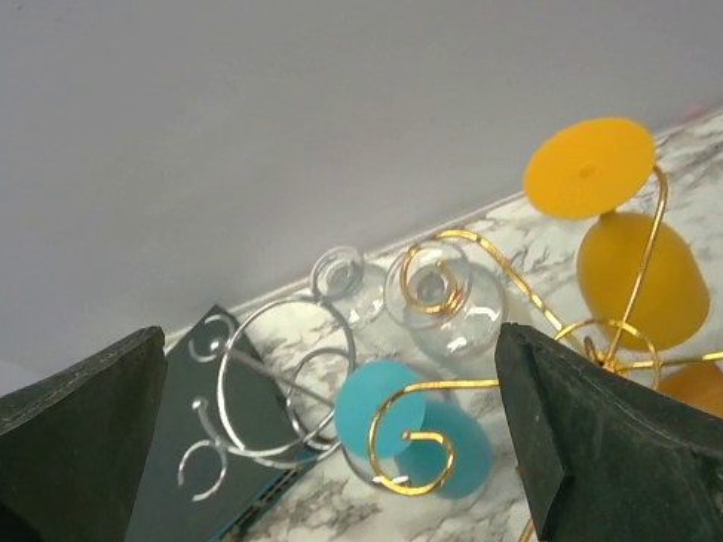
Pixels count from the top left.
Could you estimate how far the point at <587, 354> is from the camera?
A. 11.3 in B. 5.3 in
A. 11.3 in
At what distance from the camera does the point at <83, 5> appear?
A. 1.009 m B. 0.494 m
B. 0.494 m
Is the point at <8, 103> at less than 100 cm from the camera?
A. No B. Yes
B. Yes
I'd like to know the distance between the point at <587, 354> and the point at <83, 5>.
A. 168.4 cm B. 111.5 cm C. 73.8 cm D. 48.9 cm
D. 48.9 cm
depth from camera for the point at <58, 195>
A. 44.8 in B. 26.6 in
B. 26.6 in
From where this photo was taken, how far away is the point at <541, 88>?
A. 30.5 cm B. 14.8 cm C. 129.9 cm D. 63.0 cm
D. 63.0 cm
